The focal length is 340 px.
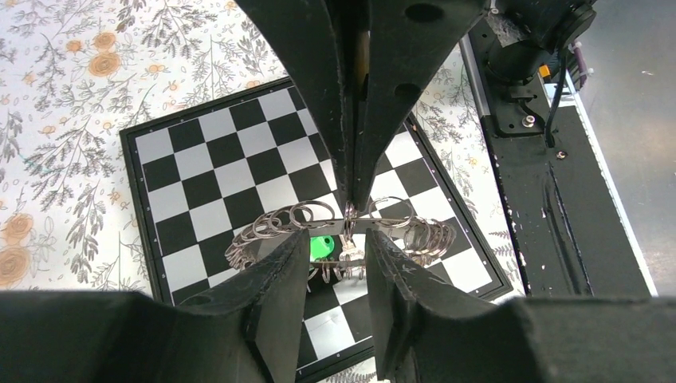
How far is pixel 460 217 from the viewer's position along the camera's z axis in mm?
349

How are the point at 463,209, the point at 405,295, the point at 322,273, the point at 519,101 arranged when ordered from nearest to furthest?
the point at 405,295, the point at 322,273, the point at 463,209, the point at 519,101

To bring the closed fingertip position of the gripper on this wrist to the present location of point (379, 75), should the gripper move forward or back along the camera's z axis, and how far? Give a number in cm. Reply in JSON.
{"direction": "back", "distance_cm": 6.0}

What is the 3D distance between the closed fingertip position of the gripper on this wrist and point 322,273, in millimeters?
184

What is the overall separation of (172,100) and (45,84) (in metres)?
0.166

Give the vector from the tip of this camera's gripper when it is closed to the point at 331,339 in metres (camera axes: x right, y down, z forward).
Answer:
(-0.005, 0.110, 0.156)

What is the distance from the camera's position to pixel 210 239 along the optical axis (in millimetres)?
337

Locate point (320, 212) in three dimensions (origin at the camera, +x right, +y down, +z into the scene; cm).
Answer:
(-2.0, 1.8, 34.6)

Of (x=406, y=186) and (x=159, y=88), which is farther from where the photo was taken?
(x=159, y=88)

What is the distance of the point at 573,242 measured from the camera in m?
0.361

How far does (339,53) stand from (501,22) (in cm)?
36.9

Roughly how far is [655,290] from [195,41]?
23.78 inches

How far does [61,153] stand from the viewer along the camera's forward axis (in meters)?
0.393

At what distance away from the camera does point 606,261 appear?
351 millimetres

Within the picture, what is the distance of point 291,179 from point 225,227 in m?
0.082

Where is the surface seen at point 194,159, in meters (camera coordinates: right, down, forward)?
(-0.157, -0.039, 0.369)

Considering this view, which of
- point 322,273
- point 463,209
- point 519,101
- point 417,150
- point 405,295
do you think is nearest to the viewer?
point 405,295

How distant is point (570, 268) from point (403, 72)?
1.182 feet

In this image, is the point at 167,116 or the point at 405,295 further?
the point at 167,116

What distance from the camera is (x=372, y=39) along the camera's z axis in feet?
0.251

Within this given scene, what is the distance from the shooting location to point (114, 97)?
422mm

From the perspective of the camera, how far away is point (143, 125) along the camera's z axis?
0.383m

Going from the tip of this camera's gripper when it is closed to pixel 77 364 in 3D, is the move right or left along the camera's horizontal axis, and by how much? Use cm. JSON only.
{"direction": "left", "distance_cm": 2.1}

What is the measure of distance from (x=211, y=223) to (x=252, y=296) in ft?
0.948

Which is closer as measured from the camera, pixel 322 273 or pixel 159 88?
pixel 322 273

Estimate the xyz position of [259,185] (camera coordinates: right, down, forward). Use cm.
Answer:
(-8.4, -1.0, 35.8)

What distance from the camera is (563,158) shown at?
392 millimetres
